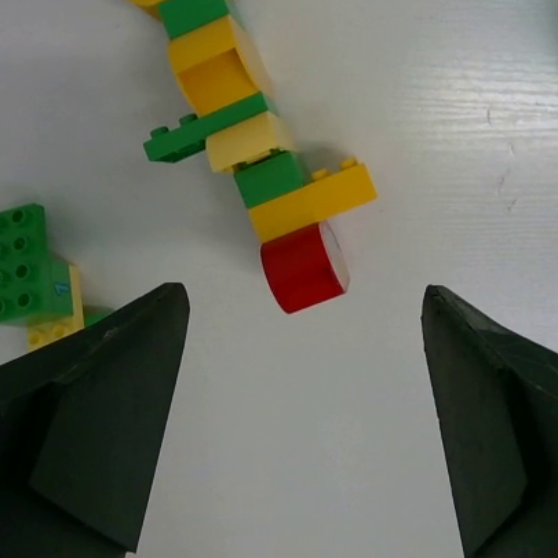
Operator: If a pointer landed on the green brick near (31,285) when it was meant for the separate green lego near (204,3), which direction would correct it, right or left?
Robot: right
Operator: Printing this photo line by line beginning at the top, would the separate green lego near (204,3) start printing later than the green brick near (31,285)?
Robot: no
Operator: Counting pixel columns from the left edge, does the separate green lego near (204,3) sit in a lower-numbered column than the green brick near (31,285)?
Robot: no
